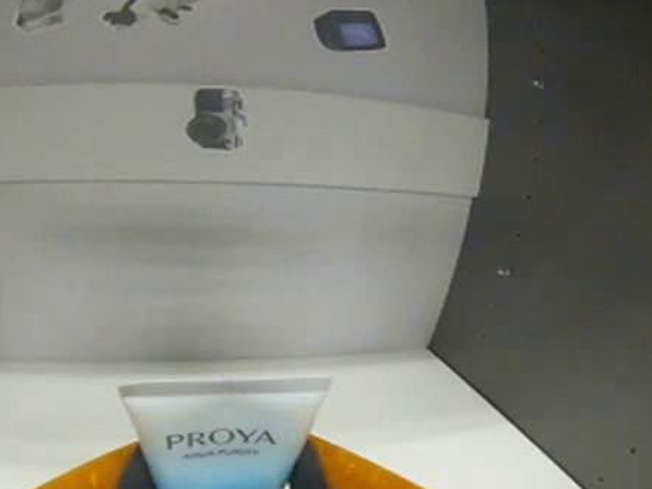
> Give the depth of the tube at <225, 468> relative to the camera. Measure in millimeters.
114 millimeters.
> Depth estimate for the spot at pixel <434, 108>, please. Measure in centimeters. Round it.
34 centimeters.
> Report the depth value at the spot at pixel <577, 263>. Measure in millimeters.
274 millimeters.
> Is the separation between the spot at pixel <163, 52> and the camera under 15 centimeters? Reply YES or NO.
NO.
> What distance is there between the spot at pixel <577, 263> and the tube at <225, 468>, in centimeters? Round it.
25 centimeters.
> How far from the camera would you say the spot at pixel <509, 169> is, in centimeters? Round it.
34 centimeters.
